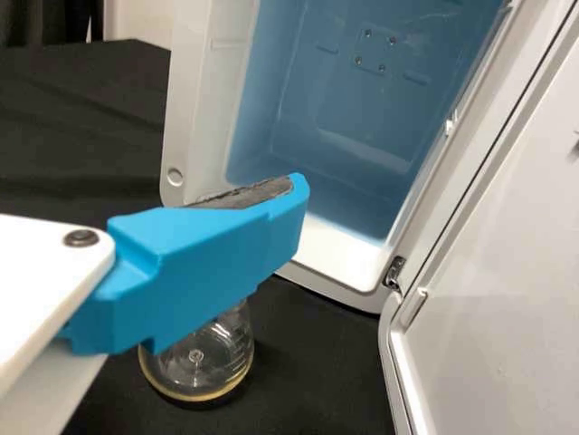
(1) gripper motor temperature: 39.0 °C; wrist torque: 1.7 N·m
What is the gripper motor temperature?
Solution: 39.0 °C
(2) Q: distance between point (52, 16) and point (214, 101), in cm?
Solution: Around 97.1 cm
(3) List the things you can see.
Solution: blue gripper, glass vessel, open white container, black cloth
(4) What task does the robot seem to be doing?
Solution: It seems to be moving a piece of glassware near an open box-like cabinet, perhaps to put it in or take it out.
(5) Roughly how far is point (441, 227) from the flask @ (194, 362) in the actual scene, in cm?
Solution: Around 20.0 cm
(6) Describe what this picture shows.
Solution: A blue gripper is over a clear glass vessel on a black cloth, next to an open white container with a blue-grey interior.
